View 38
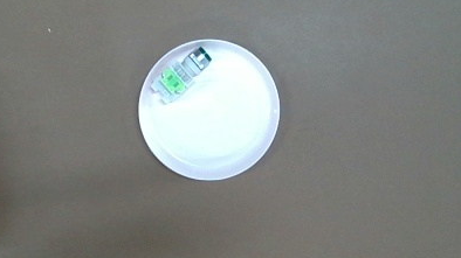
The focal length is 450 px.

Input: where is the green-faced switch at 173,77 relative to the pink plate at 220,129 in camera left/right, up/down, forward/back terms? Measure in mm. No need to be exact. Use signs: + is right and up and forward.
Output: (-61, 66, -32)
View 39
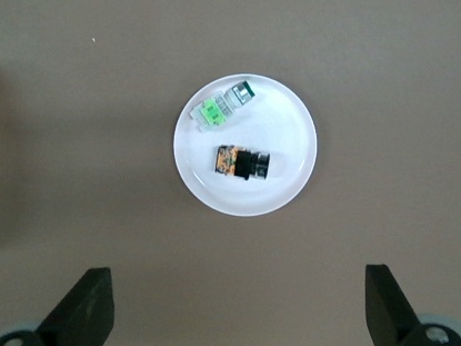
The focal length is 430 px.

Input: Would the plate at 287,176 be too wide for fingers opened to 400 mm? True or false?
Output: false
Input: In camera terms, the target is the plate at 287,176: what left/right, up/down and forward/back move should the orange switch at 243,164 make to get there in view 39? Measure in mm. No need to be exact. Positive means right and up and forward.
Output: (56, -19, 25)
